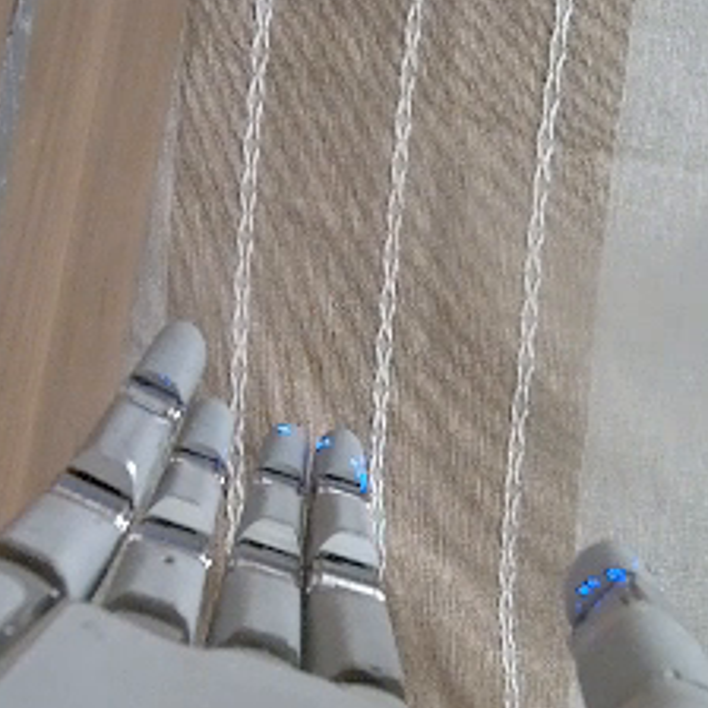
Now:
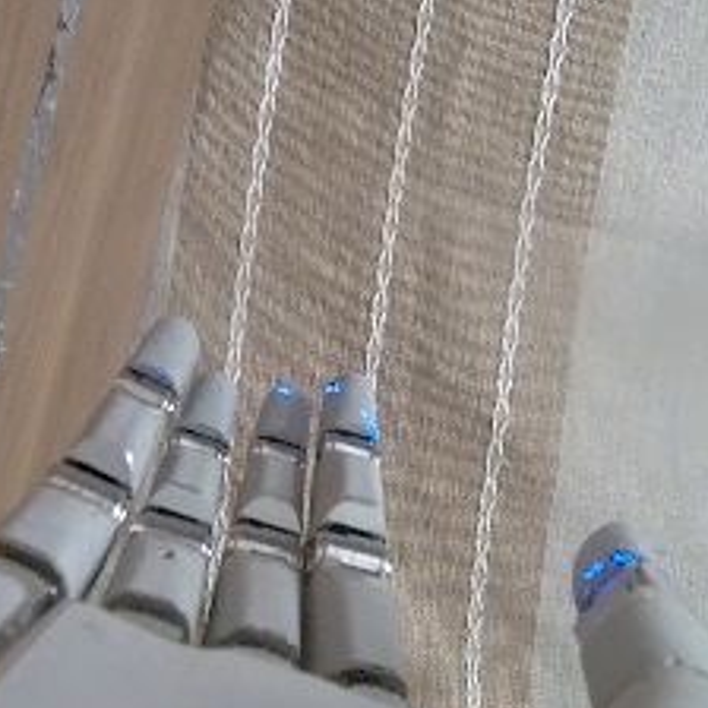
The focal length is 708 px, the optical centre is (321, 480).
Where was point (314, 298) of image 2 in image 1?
[321, 247]
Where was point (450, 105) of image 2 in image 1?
[455, 33]
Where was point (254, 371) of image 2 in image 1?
[262, 329]
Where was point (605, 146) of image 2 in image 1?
[625, 63]
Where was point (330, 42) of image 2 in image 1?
out of view
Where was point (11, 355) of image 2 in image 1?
[0, 312]
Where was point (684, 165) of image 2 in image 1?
out of view
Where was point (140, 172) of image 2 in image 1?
[130, 114]
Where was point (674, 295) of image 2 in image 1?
[705, 220]
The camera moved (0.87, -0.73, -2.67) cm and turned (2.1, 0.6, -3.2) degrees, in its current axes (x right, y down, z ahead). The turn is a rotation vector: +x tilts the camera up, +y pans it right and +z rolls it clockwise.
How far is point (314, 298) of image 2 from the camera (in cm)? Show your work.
Same point in image 1: (321, 247)
Lens distortion: small, but non-square pixels can throw off triangulation
Depth ≈ 53.9 cm
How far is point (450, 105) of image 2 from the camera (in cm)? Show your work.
Same point in image 1: (455, 33)
Lens distortion: small, but non-square pixels can throw off triangulation
Depth ≈ 54.0 cm
